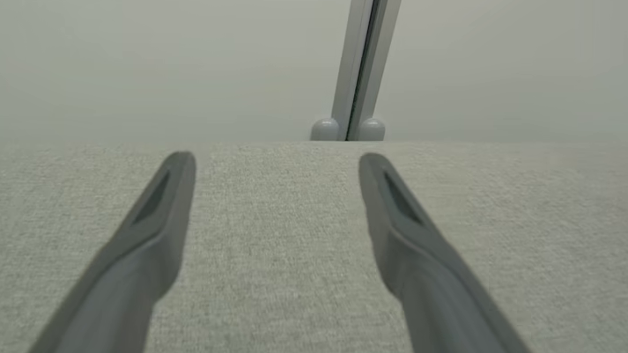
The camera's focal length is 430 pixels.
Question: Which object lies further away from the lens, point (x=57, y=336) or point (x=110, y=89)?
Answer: point (x=110, y=89)

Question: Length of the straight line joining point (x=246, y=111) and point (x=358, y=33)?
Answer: approx. 186 mm

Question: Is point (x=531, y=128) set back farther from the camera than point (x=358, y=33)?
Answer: yes

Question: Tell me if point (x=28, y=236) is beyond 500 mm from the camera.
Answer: no

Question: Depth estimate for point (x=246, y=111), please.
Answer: approx. 598 mm

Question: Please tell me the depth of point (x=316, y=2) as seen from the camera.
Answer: approx. 529 mm

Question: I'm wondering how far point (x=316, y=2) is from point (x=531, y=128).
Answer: approx. 426 mm

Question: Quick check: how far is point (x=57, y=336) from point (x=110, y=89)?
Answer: approx. 549 mm

